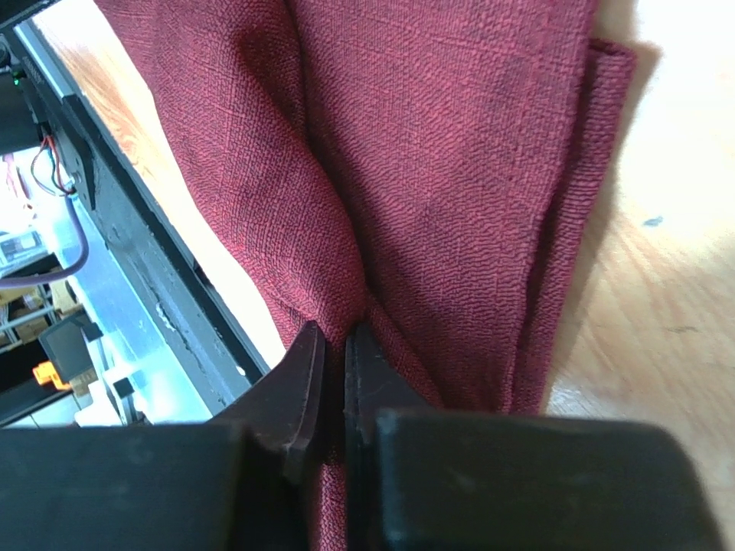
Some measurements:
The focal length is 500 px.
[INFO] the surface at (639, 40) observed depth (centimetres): 7.6
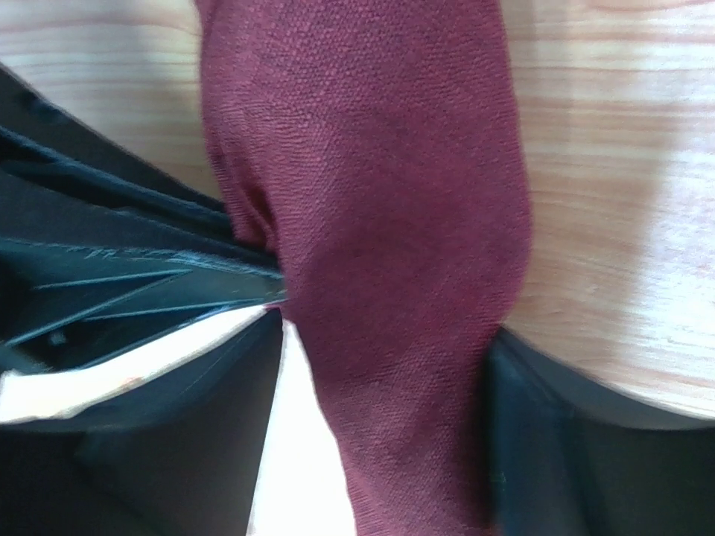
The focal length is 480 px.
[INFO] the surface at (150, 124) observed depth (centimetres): 16.4
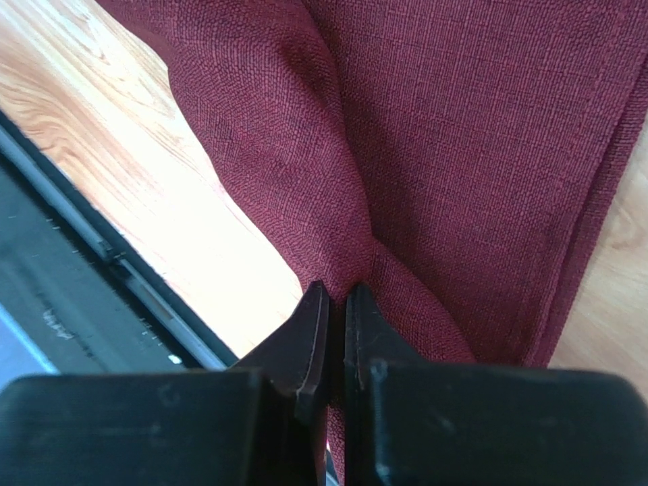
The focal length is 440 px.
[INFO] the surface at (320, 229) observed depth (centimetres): 13.3
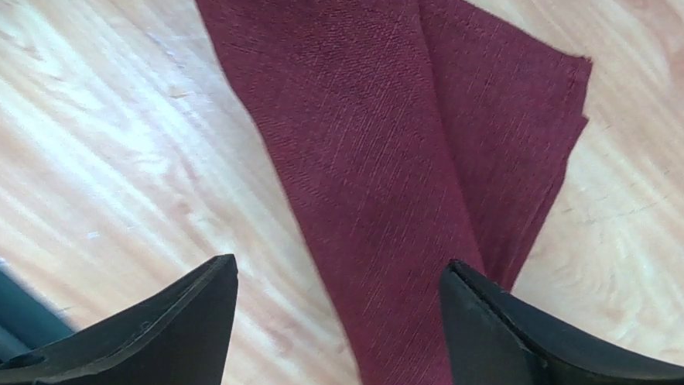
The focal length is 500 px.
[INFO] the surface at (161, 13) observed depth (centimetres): 19.9
